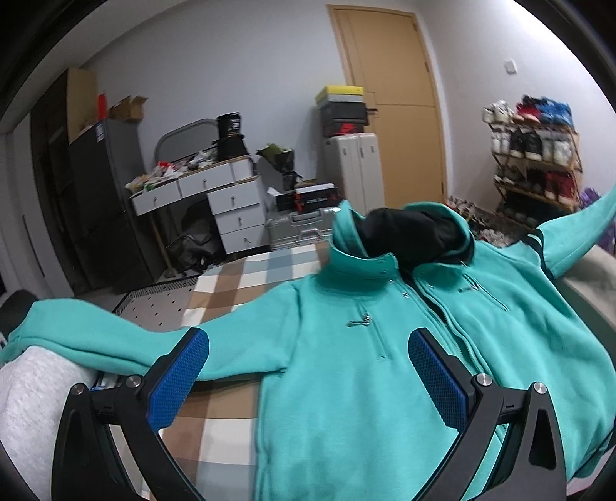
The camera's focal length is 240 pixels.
Range to point (237,74)? In centimetres, please.
132.8 cm from the camera.

How much greater is the camera distance to point (392,100) than to point (444,359)? In centimetres, please.
Close to 146.6 cm.

Please tell me the depth of point (352,428) as seen from the camera. In centimetres, please.
Depth: 18.4 cm.

Determine whether point (246,69) is positioned farther from the camera than point (339,459). Reply YES or NO.
YES.

How far is point (339,459) away from point (237,74)? In centimetres, please.
Roughly 208.1 cm.

how far between point (352,428) and point (392,100)
In centimetres, please.
Around 214.4 cm, point to point.

Give the depth of point (359,453) relative to the camera. In centimetres, please.
The camera is 15.9 cm from point (359,453).

